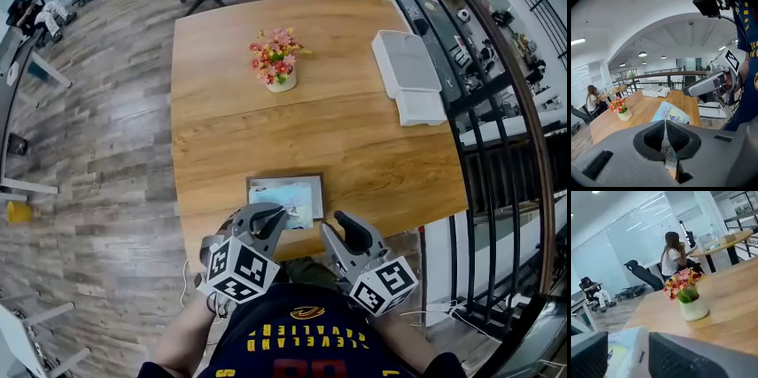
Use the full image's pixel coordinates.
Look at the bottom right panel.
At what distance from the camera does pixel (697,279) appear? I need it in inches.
21.1 inches.
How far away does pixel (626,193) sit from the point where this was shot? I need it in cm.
321.8 centimeters.
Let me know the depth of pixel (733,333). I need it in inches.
16.1 inches.
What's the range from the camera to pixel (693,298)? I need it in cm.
54.2 centimeters.
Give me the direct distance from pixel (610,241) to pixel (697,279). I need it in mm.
3956 millimeters.
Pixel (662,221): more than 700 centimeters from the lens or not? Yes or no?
No.
